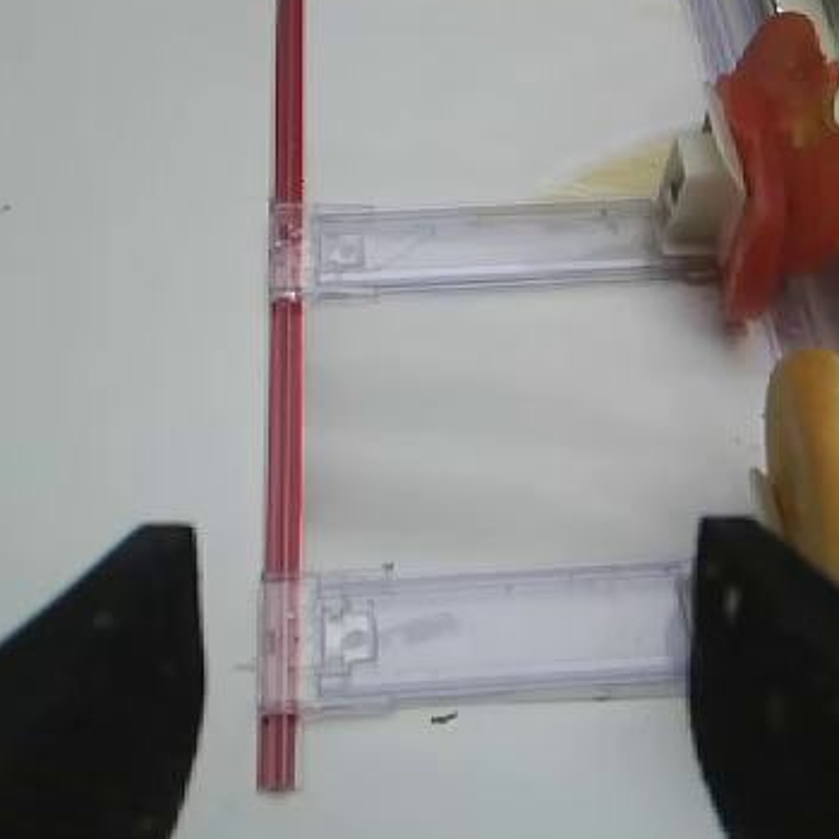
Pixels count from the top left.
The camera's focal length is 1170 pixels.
Q: Please report the left/right offset of the upright red tomato slices at pixel [789, 171] from the gripper.
A: I need to move sideways to line up with the upright red tomato slices at pixel [789, 171], and the move is 0.111 m right.
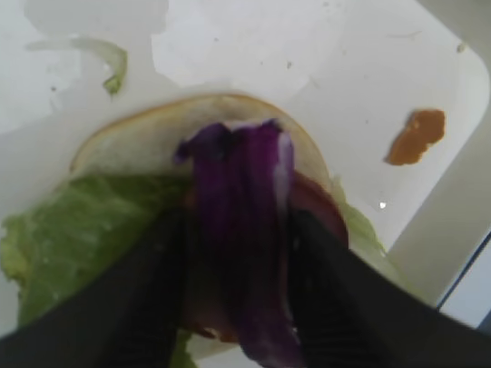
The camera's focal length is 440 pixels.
Q: Please report the left/right offset of the purple cabbage strip at pixel [242, 216] from the gripper.
A: I need to move sideways to line up with the purple cabbage strip at pixel [242, 216], and the move is 0.001 m right.
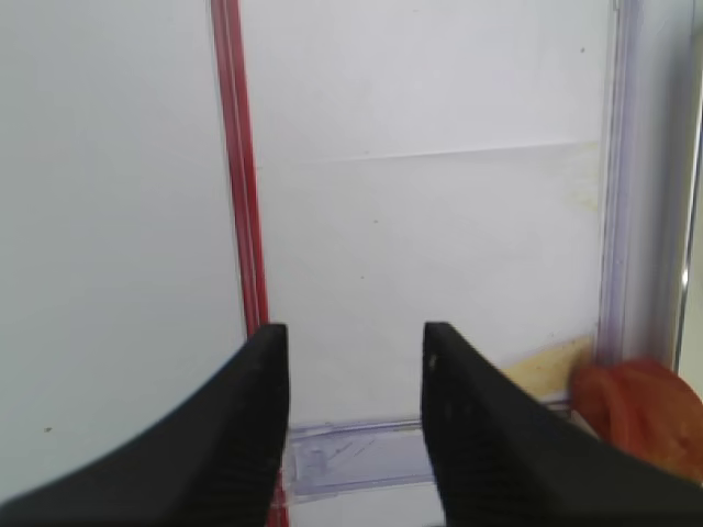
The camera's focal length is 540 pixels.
Q: Please report the left/right offset of the red strip at pixel [243, 166] from the gripper.
A: I need to move sideways to line up with the red strip at pixel [243, 166], and the move is 0.046 m left.
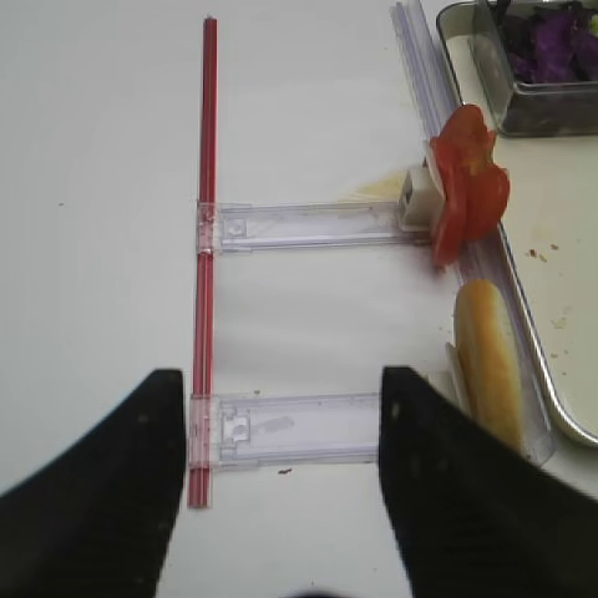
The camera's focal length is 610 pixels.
Q: Please report the left/right offset of the tray stand tomato slices at pixel [467, 187] from the gripper.
A: I need to move sideways to line up with the tray stand tomato slices at pixel [467, 187], and the move is 0.113 m right.
